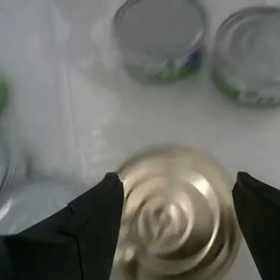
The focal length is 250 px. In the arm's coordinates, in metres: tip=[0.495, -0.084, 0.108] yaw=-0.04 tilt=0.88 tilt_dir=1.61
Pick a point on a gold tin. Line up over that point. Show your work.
Gold tin: at (175, 210)
Going straight down, the gripper lands at: (178, 212)
Offset right in the image ≈ -0.002 m
Offset up in the image ≈ 0.002 m
Image right, in the arm's axes = (cos(yaw), sin(yaw)) = (cos(-0.04), sin(-0.04)) = (0.999, -0.040)
Image up, in the arm's axes = (-sin(yaw), cos(yaw)) = (0.040, 0.999)
Move = offset right * image right + offset up * image up = -0.002 * (0.999, -0.040) + 0.002 * (0.040, 0.999) = (-0.002, 0.002) m
Goal = tip + move = (0.495, -0.084) + (-0.002, 0.002) = (0.493, -0.082) m
Length of the move = sqrt((-0.002)^2 + 0.002^2) = 0.003 m
Already lined up (within 0.02 m)? 0.003 < 0.02, so yes
